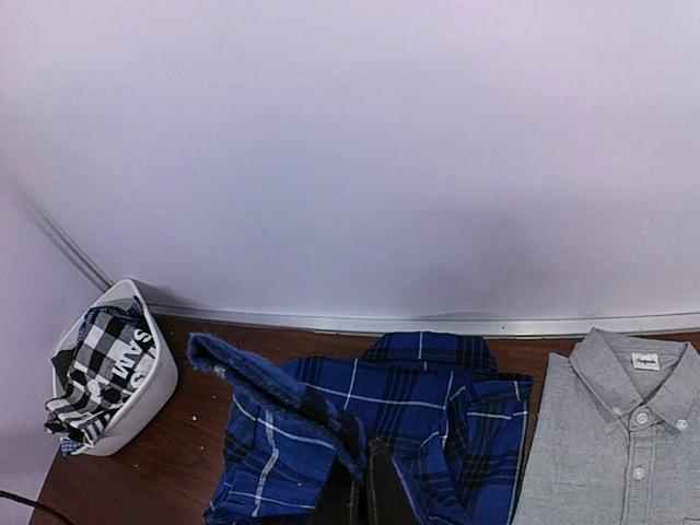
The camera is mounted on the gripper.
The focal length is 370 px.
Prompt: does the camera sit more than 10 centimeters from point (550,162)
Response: yes

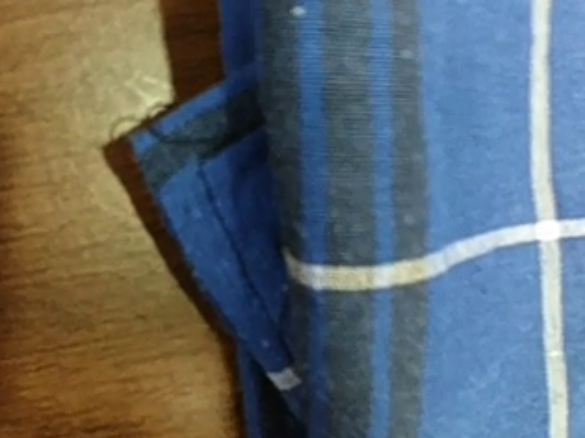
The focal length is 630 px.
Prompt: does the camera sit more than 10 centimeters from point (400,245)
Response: no

